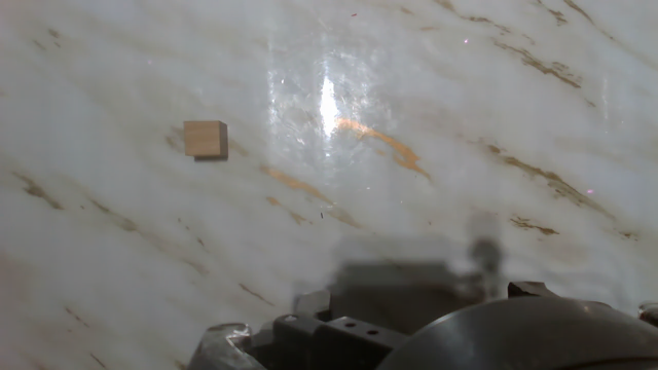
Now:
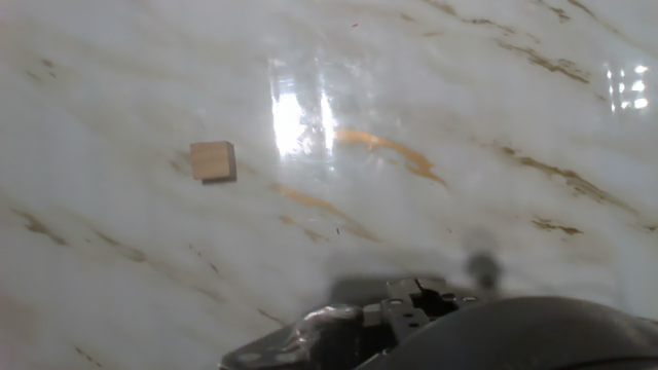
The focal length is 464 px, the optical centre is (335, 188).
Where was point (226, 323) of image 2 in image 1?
[210, 295]
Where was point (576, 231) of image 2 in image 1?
[552, 232]
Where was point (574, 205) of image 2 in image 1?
[554, 207]
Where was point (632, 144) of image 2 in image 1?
[618, 151]
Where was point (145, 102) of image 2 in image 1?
[144, 77]
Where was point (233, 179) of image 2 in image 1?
[225, 158]
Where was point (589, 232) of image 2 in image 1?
[565, 234]
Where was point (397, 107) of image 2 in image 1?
[389, 99]
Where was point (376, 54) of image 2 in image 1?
[372, 46]
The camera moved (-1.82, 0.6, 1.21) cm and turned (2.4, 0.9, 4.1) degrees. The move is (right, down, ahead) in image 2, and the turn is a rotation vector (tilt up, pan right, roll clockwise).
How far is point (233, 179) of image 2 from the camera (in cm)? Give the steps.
Same point in image 1: (225, 158)
Lens distortion: small
Without the rotation = (225, 158) rotated by (-2.4, -0.9, -4.1) degrees = (216, 186)
Disparity in x = 216 - 233 = -17 px
Pixels from centre = 216 - 335 = -119 px
Depth = (focal length * move right - pixels from centre * move ahead) / disparity = (464 * (-1.82) - (-119) * 1.21) / (-17) = (-844.48 - (-143.99)) / (-17) = -700.49 / (-17) = 41.2 cm
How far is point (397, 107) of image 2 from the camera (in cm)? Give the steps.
Same point in image 1: (389, 99)
Lens distortion: small
Without the rotation = (389, 99) rotated by (-2.4, -0.9, -4.1) degrees = (376, 116)
Disparity in x = 376 - 397 = -21 px
Pixels from centre = 376 - 335 = 41 px
Depth = (focal length * move right - pixels from centre * move ahead) / disparity = (464 * (-1.82) - 41 * 1.21) / (-21) = (-844.48 - 49.61) / (-21) = -894.09 / (-21) = 42.6 cm
